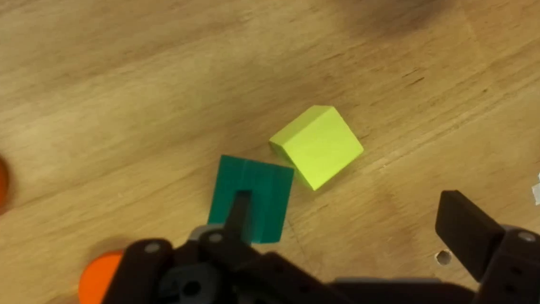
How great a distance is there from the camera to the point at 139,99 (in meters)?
0.190

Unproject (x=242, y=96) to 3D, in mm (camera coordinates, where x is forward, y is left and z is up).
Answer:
(199, 15, 31)

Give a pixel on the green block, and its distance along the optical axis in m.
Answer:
[270, 198], 0.162 m

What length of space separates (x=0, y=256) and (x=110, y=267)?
57 mm

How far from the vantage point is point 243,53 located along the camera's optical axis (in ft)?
0.652

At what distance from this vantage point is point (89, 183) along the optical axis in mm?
186

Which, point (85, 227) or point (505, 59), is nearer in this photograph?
point (85, 227)

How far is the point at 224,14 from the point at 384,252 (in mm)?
169

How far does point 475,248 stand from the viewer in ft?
0.422

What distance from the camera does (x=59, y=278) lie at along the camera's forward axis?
7.24 inches

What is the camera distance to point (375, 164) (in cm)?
21.1

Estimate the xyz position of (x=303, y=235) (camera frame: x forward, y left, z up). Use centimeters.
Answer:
(20.4, -2.0, -4.9)

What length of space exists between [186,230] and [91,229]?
0.049 meters

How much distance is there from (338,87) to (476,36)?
0.099 metres

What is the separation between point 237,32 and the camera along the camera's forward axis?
19.8 cm

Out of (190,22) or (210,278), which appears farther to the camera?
(190,22)

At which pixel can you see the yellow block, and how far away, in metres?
(323, 147), 0.175 metres

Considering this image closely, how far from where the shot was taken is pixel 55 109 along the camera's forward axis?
0.184 metres

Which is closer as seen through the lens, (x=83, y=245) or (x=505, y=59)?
(x=83, y=245)
